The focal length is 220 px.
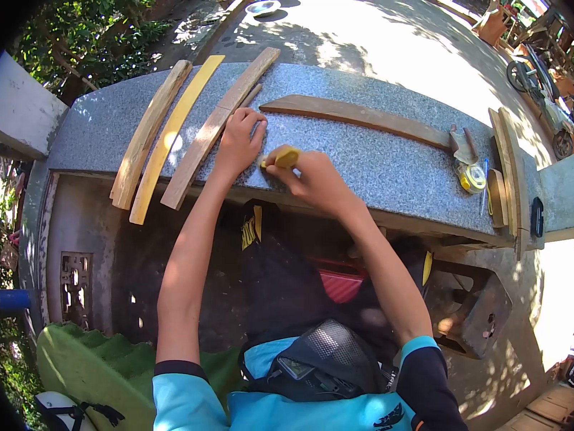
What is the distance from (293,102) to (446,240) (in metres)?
0.96

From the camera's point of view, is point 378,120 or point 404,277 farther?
point 378,120

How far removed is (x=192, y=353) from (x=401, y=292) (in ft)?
0.84

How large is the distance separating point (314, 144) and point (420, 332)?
1.114ft

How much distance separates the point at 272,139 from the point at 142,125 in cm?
29.7

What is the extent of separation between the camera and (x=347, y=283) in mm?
474

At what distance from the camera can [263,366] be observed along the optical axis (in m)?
0.34

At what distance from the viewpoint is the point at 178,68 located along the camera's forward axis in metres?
0.40

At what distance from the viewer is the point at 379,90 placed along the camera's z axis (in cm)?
39.2

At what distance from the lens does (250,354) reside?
0.38 metres

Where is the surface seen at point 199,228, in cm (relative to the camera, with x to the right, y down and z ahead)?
(-11.2, 1.5, 26.6)

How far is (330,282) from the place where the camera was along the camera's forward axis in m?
0.48

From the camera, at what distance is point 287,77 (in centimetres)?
40.4

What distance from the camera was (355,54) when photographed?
155.0cm

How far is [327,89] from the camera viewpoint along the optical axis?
0.40 metres

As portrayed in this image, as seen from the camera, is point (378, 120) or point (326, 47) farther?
point (326, 47)

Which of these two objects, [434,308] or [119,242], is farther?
[119,242]

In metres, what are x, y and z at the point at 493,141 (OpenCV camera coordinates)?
(0.546, -0.205, 0.366)

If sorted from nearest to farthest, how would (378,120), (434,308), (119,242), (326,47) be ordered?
(378,120)
(434,308)
(119,242)
(326,47)

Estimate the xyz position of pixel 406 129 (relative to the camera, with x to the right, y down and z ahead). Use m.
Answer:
(0.227, -0.168, 0.355)

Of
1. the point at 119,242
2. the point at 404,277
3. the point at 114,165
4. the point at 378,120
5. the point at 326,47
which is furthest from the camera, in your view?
the point at 326,47

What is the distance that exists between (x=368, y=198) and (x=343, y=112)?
165mm

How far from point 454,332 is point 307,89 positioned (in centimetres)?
81.4
